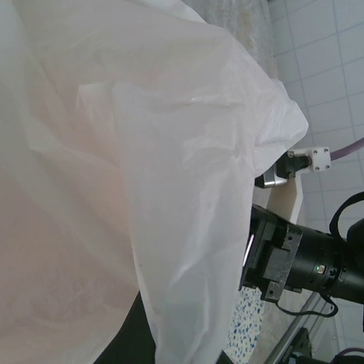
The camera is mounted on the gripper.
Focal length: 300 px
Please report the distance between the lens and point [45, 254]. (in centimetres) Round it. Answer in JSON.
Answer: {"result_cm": 22}
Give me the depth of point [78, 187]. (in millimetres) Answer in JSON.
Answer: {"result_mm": 239}
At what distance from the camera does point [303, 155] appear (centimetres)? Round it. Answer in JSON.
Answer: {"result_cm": 25}
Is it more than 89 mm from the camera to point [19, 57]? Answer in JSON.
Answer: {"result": true}
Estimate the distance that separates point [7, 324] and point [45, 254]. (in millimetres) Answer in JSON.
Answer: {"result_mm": 53}
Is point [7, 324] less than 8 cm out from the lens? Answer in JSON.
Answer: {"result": false}
